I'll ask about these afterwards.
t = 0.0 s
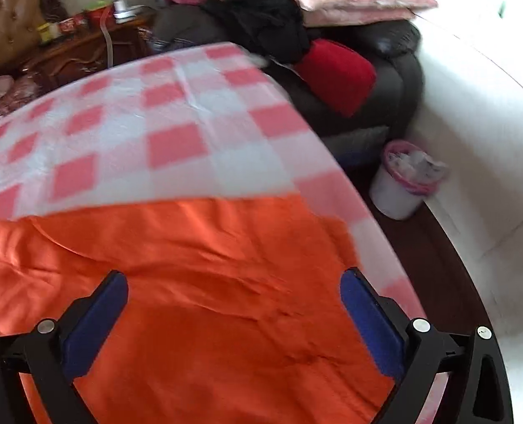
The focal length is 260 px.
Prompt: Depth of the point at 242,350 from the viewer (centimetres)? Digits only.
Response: 12.5

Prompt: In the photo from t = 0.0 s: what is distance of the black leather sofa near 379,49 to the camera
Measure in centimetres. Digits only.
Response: 64.9

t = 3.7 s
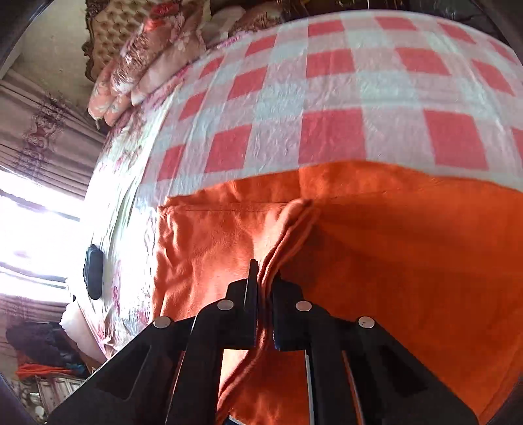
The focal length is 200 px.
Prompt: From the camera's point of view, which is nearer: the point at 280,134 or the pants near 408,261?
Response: pants near 408,261

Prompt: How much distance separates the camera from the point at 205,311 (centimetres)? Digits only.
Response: 7.3

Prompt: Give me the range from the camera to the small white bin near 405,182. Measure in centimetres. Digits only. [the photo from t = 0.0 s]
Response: 74.3

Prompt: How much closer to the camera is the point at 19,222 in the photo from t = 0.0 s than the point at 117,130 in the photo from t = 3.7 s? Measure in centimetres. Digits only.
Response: 96.3

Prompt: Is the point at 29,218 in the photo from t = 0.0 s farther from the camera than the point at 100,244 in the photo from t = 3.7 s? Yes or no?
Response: no

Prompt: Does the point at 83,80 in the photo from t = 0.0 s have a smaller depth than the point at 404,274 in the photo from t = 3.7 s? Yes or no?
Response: no

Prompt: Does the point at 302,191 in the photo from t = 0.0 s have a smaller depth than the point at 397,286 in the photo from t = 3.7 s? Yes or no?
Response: no

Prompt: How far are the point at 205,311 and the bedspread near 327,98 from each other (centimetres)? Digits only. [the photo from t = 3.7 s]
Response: 19.7

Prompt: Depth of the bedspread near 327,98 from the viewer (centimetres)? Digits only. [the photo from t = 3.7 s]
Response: 16.4

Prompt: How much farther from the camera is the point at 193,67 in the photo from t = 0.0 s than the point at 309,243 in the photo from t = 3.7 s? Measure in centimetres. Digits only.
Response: 20.8

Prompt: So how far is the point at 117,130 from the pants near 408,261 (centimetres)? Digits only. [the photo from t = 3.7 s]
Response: 168.1

